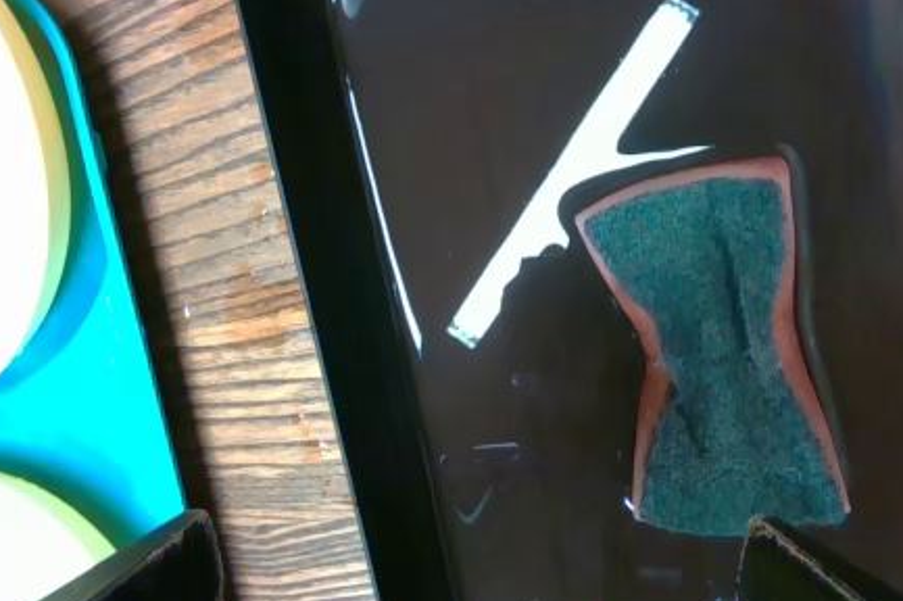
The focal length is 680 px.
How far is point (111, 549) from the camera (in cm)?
24.0
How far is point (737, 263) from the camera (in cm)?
15.9
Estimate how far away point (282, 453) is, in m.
0.231
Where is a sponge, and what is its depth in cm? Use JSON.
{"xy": [687, 234], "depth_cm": 16.1}
